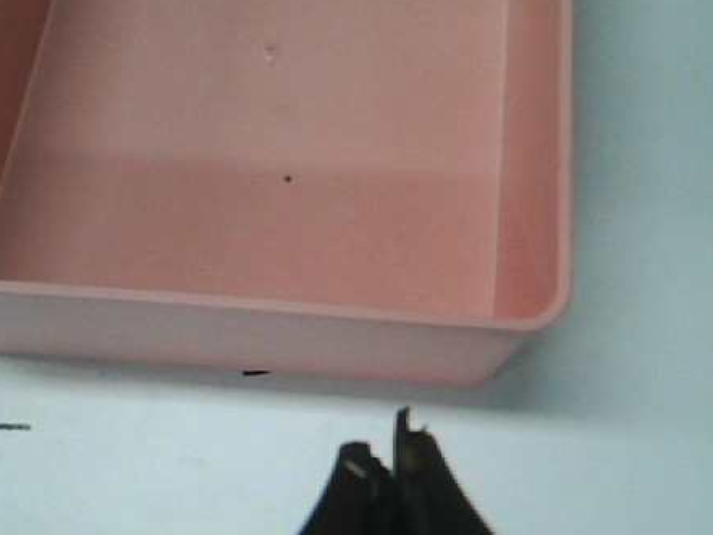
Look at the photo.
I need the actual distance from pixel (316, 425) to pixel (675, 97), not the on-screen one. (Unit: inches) 8.8 in
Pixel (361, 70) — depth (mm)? 377 mm
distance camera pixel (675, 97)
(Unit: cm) 37.0 cm
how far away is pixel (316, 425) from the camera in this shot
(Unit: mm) 314 mm
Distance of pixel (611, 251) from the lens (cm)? 34.0 cm
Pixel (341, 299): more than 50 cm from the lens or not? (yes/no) no
